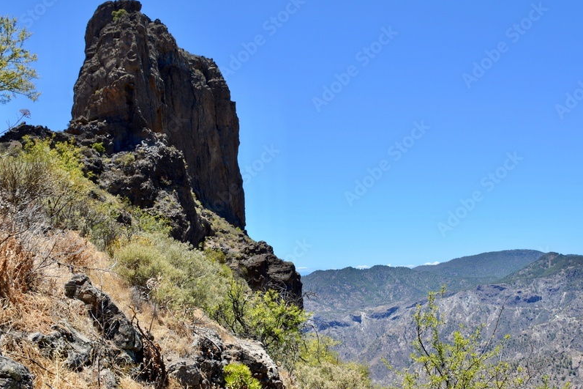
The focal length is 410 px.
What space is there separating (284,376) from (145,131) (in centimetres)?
2973

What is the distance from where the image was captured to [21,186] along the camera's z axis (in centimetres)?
906

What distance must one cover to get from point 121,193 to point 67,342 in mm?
26219

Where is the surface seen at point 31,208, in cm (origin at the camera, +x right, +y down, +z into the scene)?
(-376, 20, 611)

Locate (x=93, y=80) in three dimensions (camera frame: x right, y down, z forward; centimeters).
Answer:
(-1849, -1066, 3918)

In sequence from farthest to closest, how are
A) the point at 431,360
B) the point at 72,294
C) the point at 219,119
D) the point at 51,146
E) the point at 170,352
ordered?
the point at 219,119 → the point at 51,146 → the point at 431,360 → the point at 170,352 → the point at 72,294

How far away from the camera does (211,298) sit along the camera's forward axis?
12683 millimetres

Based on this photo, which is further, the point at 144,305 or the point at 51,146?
the point at 51,146

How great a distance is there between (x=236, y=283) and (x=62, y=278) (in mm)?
11800

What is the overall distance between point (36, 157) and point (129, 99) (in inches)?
1062

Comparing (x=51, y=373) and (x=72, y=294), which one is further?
(x=72, y=294)

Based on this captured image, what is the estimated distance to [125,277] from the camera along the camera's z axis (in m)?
9.19

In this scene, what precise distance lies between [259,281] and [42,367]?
109ft

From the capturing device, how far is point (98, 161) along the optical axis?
30.1m

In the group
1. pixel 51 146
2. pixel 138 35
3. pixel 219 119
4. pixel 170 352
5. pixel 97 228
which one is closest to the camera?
pixel 170 352

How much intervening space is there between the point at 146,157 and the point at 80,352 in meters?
30.5

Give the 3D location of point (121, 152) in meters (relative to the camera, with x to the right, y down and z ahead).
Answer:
(-13.45, -3.37, 33.09)

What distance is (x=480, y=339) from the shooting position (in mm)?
9091

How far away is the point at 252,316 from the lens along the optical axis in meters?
15.7

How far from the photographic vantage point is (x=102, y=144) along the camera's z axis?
106 ft

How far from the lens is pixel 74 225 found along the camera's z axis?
10675 mm

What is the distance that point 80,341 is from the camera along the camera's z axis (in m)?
4.60

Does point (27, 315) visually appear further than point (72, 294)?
No
